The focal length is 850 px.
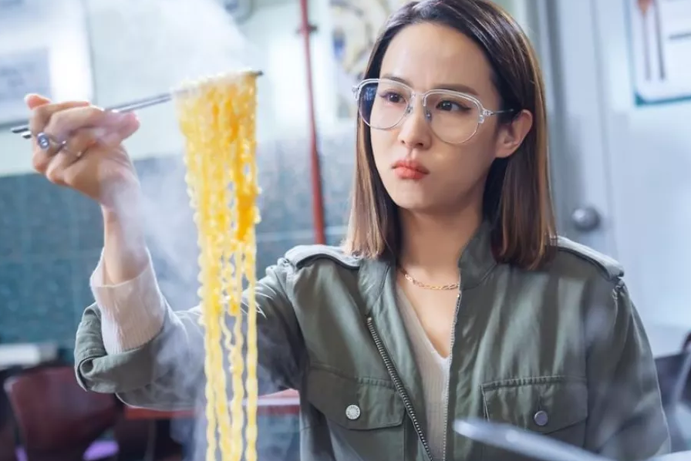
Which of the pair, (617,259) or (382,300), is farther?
(617,259)

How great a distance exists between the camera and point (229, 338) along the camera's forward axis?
3.89 ft

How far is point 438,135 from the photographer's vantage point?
56.9 inches

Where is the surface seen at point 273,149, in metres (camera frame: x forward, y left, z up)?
(3.38, 0.29, 0.32)

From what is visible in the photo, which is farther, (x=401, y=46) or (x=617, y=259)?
(x=617, y=259)

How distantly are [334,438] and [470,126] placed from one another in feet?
1.97

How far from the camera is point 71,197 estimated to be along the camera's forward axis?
389 centimetres

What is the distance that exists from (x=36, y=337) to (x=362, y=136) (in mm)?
2830

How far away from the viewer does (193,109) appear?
3.90 ft

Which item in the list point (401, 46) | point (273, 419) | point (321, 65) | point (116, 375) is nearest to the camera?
point (116, 375)

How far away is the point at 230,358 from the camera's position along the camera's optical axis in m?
1.15

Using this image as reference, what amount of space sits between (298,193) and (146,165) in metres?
0.68

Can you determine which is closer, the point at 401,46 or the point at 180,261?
the point at 401,46

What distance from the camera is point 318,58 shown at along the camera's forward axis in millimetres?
3332

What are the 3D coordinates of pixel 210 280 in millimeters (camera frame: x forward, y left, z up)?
(1149, 182, -68)

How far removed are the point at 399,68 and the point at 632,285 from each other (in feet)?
6.36

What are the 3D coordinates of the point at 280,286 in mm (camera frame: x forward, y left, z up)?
(1578, 120, -104)

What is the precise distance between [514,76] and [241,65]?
0.70 m

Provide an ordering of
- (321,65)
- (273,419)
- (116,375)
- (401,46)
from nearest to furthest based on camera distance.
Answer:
(116,375) < (401,46) < (273,419) < (321,65)

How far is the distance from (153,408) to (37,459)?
1.60 m

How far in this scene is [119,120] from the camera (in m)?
1.25

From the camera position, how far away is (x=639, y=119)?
10.0 feet

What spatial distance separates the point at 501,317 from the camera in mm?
1493
